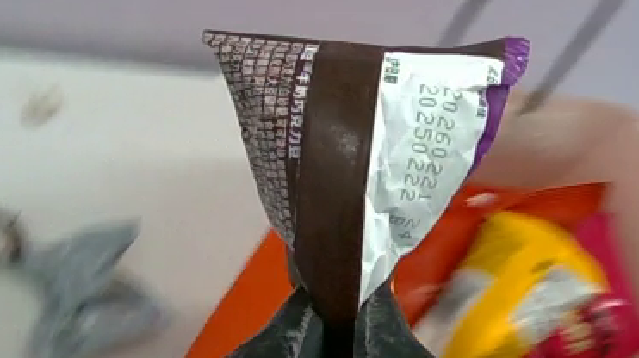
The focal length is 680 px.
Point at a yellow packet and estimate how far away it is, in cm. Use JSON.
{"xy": [524, 274], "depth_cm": 31.1}
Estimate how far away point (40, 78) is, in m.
0.540
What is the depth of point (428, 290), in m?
0.318
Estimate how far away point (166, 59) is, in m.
0.598
